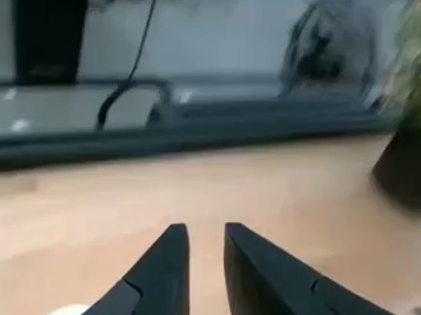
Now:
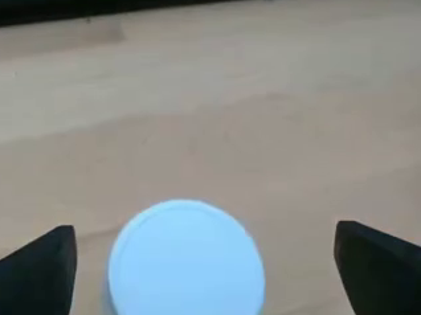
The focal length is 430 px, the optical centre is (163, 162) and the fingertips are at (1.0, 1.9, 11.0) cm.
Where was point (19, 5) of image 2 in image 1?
out of view
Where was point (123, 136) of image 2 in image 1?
[36, 262]
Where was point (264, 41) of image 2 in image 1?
[145, 191]
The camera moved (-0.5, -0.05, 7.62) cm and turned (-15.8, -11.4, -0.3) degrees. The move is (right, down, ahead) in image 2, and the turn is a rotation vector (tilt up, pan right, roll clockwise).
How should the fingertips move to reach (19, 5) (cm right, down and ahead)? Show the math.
Same point in image 1: out of view, so can't triangulate
Estimated depth ≈ 21.0 cm
Right of the camera = (x - centre x) * depth / focal length = (19 - 163) * 21.0 / 430 = -7.0 cm
Down from the camera = (y - centre y) * depth / focal length = (5 - 162) * 21.0 / 430 = -7.7 cm
From the fingertips = (right, down, depth) - fingertips = (-7.0, -7.7, 21.0) - (1.0, 1.9, 11.0) = (-8.0, -9.6, 10.0) cm
Would the fingertips close on that exact spot? no
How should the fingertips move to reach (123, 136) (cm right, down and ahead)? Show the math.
Same point in image 1: (36, 262)
Lens distortion: small
With the camera's turn undone = (36, 262) rotated by (15.8, 11.4, 0.3) degrees = (127, 139)
Parallax in x = 127 - 123 = 4 px, too small to triangulate
Estimated depth ≈ 18.9 cm
Right of the camera = (x - centre x) * depth / focal length = (123 - 163) * 18.9 / 430 = -1.8 cm
Down from the camera = (y - centre y) * depth / focal length = (136 - 162) * 18.9 / 430 = -1.1 cm
From the fingertips = (right, down, depth) - fingertips = (-1.8, -1.1, 18.9) - (1.0, 1.9, 11.0) = (-2.8, -3.0, 7.9) cm
Would the fingertips close on that exact spot? no
